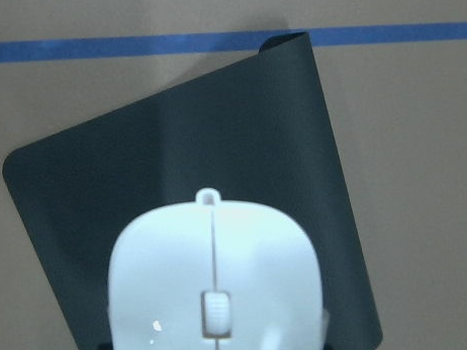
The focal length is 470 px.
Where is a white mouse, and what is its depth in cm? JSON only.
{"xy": [210, 274], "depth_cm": 15.3}
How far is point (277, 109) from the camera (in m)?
0.237
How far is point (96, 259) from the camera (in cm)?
23.5
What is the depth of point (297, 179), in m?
0.241
